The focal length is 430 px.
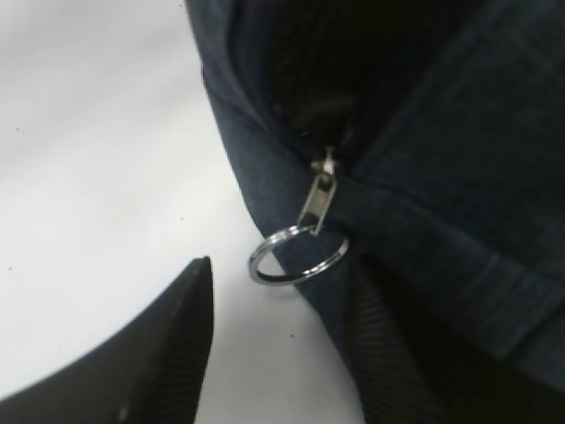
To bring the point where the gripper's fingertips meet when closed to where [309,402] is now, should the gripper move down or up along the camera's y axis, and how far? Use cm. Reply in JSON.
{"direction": "down", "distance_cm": 4.7}

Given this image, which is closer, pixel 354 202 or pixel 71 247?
pixel 354 202

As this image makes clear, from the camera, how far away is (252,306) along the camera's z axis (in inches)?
6.89

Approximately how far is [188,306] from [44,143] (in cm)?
17.9

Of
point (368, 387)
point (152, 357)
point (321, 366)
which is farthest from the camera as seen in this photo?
point (321, 366)

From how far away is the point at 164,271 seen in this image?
18.6 centimetres

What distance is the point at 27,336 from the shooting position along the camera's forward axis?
0.170 m

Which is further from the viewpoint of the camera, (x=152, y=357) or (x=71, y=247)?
(x=71, y=247)

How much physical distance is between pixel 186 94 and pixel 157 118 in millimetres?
23

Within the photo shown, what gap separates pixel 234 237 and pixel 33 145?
0.121 meters

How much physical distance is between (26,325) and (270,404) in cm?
10.1

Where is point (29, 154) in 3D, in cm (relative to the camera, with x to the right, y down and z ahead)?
(-13.0, -2.1, 22.3)

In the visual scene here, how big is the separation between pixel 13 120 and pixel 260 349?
18.3cm

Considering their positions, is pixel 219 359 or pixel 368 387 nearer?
pixel 368 387

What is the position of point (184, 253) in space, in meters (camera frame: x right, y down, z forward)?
(-0.044, 0.025, 0.190)

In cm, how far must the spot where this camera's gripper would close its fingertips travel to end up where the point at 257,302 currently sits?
5.9

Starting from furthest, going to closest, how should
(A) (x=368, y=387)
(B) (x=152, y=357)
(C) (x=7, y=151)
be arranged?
(C) (x=7, y=151) > (A) (x=368, y=387) > (B) (x=152, y=357)

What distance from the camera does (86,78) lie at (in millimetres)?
255

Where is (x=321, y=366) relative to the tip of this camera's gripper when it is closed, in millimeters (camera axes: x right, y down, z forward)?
(15, 38, 40)

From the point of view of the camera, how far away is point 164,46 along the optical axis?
0.271m

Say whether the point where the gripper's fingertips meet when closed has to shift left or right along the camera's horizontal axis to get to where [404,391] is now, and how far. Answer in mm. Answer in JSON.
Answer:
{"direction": "right", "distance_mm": 22}

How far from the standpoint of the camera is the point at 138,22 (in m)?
0.285

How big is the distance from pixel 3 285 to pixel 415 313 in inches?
6.80

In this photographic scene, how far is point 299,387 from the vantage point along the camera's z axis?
15.7 cm

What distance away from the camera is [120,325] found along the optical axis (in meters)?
0.173

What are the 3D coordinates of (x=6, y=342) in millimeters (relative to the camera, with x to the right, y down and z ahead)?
(-108, 57, 169)

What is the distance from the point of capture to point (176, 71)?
258mm
